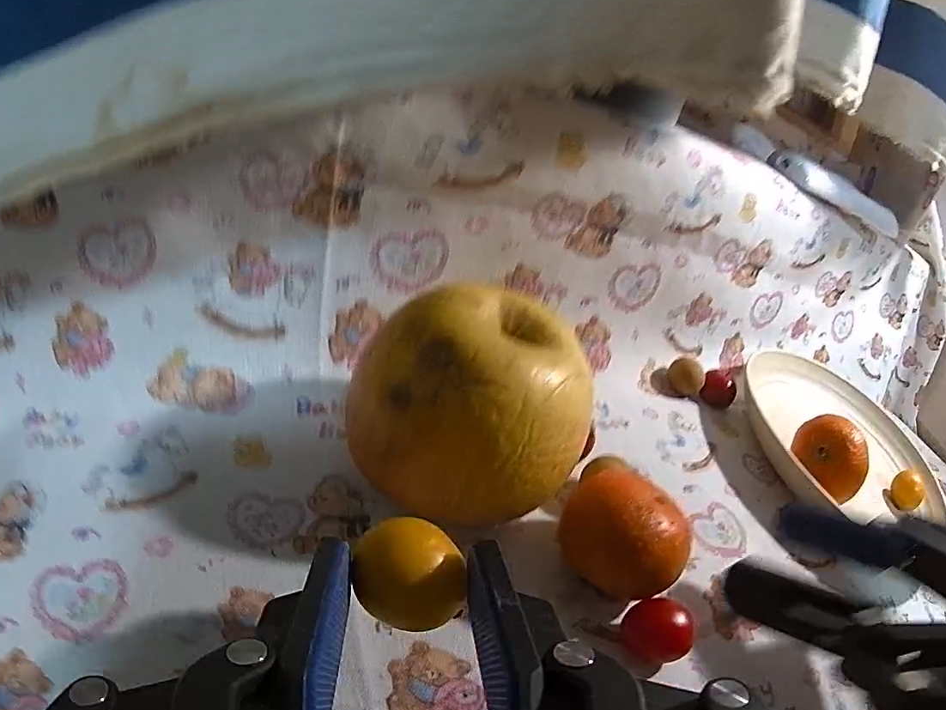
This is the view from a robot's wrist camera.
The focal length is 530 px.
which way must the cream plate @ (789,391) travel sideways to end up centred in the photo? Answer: left
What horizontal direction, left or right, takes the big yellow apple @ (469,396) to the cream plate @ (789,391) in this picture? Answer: right
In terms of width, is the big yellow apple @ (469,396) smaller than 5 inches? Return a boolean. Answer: true
